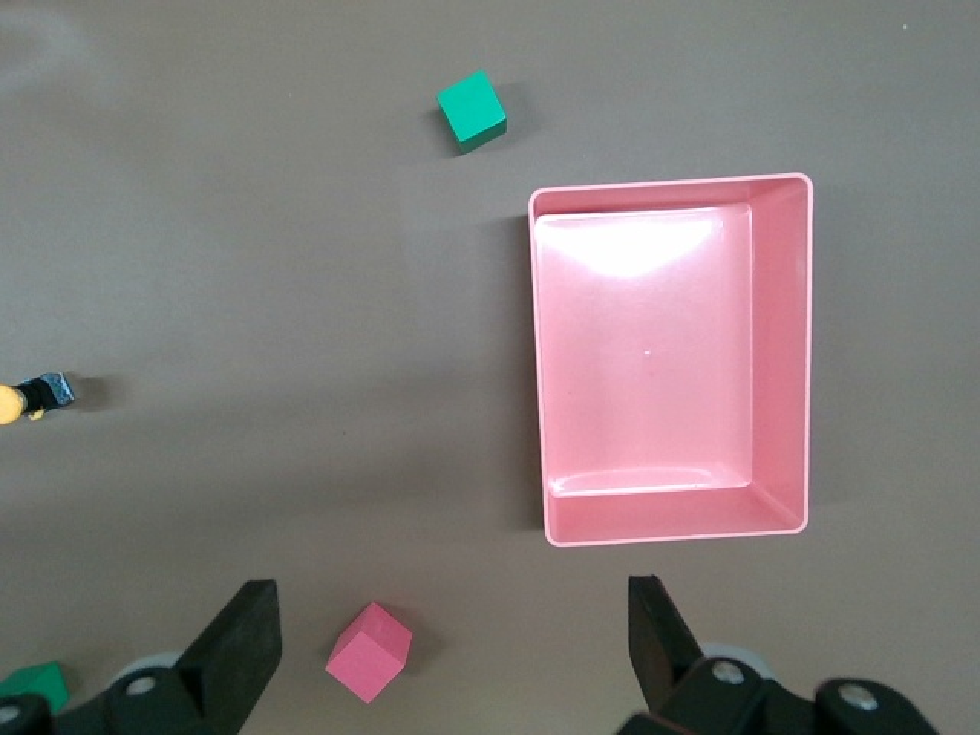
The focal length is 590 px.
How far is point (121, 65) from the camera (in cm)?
58.9
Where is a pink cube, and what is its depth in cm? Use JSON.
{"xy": [369, 657], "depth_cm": 60.6}
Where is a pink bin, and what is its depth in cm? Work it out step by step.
Pixel: (671, 284)
Edges: (538, 366), (809, 353)
Size in pixels = √((809 - 538)² + (366 - 353)²) = 271 px
True size ≈ 25.5 cm
Distance = focal length × true size / size in pixels = 590 × 25.5 / 271 = 55.5 cm
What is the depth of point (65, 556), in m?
0.67
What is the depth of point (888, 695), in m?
0.09
